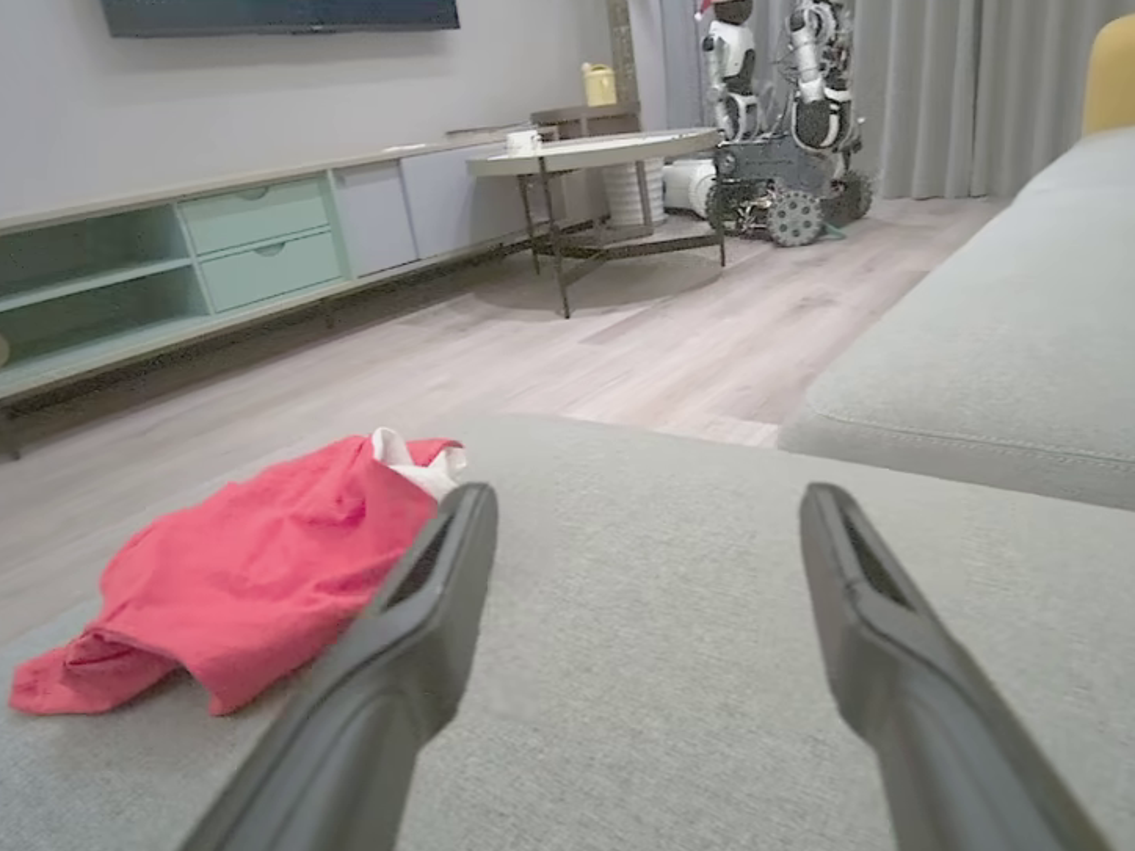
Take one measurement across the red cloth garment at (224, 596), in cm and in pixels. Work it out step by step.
Real size ≈ 19.8 cm
Edges: (48, 714), (403, 477)
Size in the image = sqrt((403 - 48)^2 + (714 - 477)^2) = 427 px
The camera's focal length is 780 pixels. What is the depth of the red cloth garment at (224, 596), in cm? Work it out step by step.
Distance = focal length * real size / size in the image = 780 * 19.8 / 427 = 36.2 cm
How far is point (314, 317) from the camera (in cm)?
260.7
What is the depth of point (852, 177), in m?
3.067
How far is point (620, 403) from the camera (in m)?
1.610
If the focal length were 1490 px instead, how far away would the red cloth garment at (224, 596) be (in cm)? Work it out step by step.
Distance = focal length * real size / size in the image = 1490 * 19.8 / 427 = 69.1 cm
